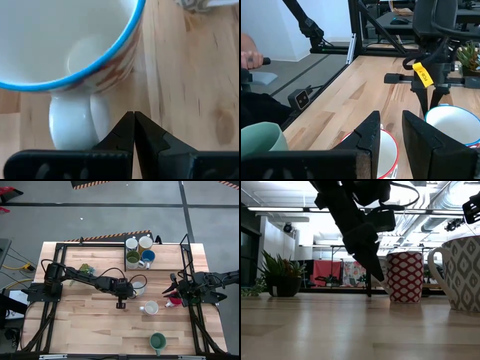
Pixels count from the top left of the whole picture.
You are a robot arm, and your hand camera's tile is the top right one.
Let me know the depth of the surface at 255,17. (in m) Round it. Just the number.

2.72

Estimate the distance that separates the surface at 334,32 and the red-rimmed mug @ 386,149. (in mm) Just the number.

3204

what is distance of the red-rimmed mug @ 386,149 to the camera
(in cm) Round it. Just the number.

22

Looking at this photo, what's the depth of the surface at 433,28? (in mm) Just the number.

218

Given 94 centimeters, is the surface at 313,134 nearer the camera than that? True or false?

true

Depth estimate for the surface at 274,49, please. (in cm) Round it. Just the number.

298

